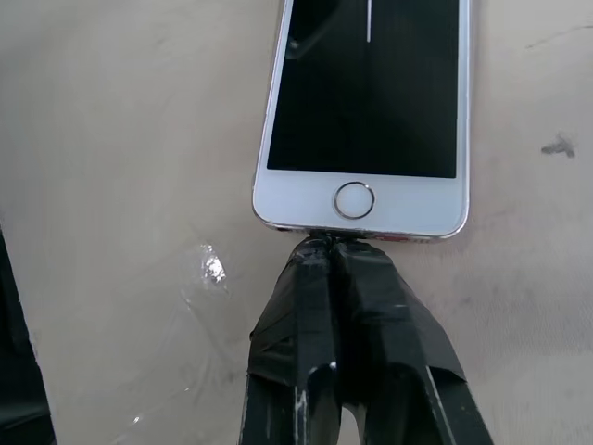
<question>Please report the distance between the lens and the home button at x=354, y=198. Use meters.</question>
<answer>That's 0.096 m.</answer>
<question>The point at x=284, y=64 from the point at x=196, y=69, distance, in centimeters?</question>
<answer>Straight line: 3.4 cm.</answer>
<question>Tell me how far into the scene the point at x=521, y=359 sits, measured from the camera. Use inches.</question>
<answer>Estimated at 3.4 in.</answer>
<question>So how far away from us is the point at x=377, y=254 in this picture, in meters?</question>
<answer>0.081 m.</answer>
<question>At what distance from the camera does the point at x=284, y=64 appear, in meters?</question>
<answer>Estimated at 0.108 m.</answer>
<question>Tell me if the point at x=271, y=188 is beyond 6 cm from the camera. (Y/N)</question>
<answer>Y</answer>
